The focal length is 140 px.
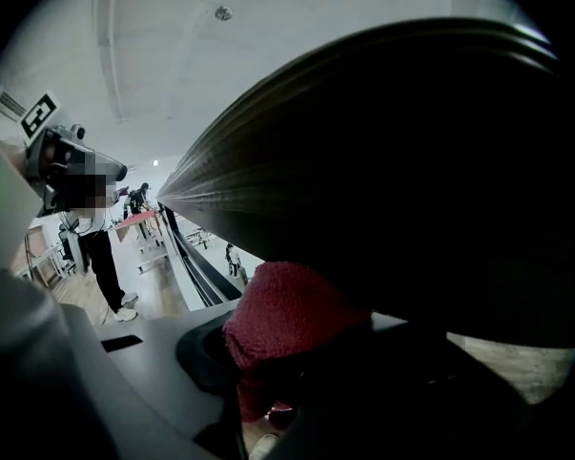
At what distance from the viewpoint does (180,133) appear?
330.5cm

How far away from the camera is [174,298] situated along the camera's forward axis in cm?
122.8

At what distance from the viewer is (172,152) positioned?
3.619 metres

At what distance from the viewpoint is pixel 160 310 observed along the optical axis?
3.447ft

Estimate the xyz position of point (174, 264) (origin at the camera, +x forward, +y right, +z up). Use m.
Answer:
(1.687, -1.588, -0.507)

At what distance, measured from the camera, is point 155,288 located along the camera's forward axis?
52.95 inches

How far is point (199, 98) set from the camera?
8.881 ft

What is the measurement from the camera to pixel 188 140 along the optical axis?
3.690m

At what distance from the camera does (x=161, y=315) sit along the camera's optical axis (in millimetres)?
1005

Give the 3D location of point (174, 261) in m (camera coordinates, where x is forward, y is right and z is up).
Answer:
(1.779, -1.670, -0.476)

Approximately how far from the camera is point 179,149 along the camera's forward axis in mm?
3727

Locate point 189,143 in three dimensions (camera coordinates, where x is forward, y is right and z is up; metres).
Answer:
(3.784, -3.266, 2.885)
